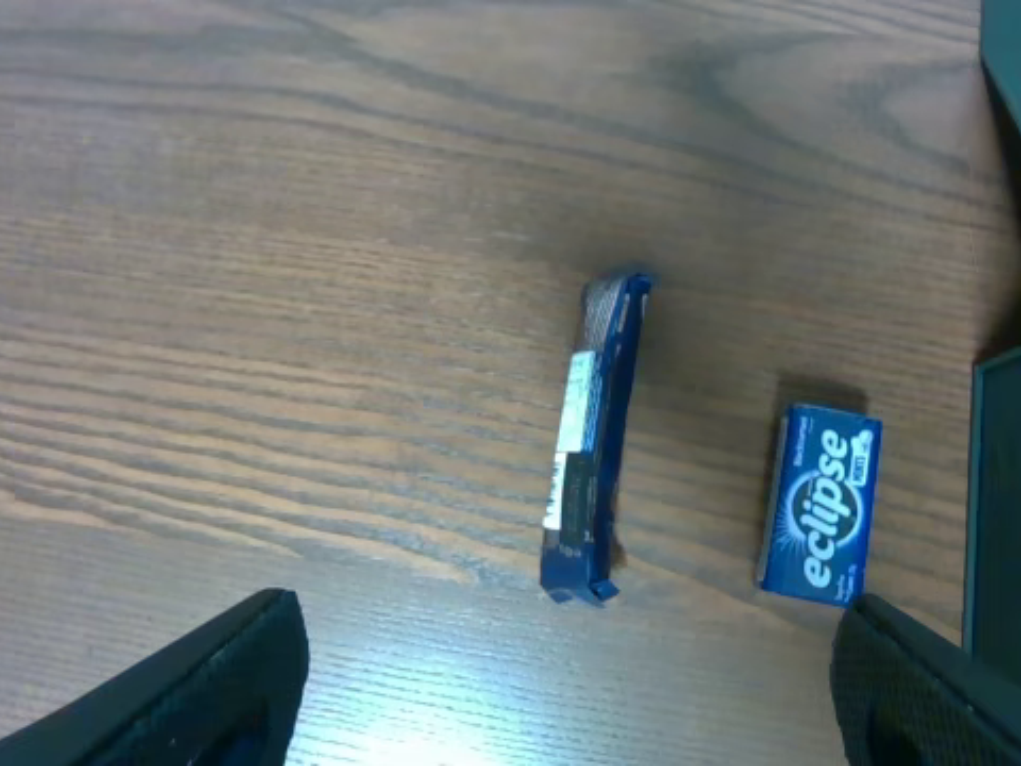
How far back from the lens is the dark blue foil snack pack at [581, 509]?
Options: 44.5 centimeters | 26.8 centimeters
26.8 centimeters
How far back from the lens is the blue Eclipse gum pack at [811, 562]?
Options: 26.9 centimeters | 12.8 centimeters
26.9 centimeters
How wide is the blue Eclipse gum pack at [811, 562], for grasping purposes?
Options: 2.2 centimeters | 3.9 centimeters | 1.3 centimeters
3.9 centimeters
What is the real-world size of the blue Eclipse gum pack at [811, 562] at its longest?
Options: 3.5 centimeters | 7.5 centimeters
7.5 centimeters
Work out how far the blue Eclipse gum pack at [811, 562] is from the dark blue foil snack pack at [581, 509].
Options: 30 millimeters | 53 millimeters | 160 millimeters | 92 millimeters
92 millimeters
